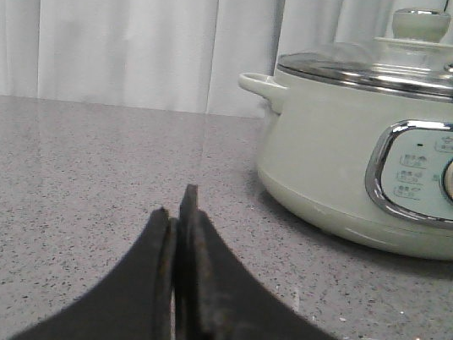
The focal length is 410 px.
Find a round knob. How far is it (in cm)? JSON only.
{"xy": [428, 24], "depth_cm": 36.0}
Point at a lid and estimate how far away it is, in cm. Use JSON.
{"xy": [406, 53], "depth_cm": 35.5}
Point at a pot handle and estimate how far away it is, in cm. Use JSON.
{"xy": [260, 84], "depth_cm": 36.8}
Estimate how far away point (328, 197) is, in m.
0.328
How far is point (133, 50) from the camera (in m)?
0.748
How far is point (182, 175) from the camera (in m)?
0.469
